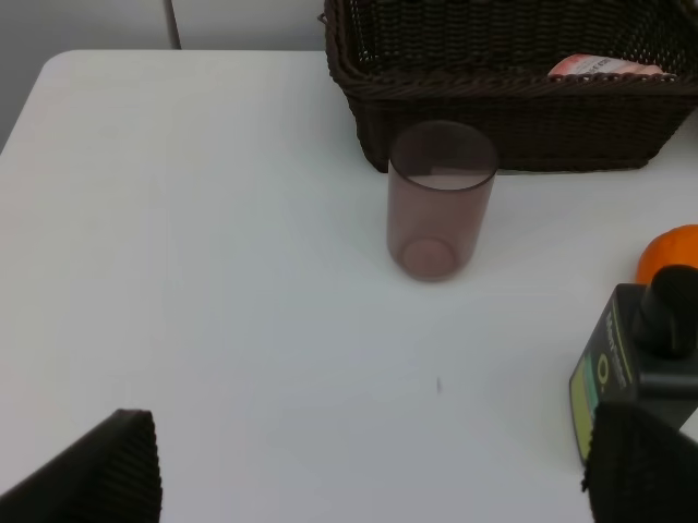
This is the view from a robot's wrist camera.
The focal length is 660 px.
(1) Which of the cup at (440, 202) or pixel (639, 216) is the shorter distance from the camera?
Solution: The cup at (440, 202).
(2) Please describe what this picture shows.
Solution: The picture shows a white table holding a dark woven basket with an item inside it, a translucent tumbler, a dark carton with a black top and a partly visible orange object, with dark gripper fingers at the lower corners.
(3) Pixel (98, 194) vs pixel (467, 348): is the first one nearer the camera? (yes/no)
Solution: No.
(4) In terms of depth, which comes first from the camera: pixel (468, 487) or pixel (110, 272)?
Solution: Pixel (468, 487).
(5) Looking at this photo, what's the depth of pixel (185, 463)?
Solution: Approximately 38.4cm.
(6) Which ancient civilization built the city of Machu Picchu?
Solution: The Inca civilization
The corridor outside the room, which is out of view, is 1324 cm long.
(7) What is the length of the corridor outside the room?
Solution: The corridor outside the room is 1324 cm long.
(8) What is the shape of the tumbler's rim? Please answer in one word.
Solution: Round
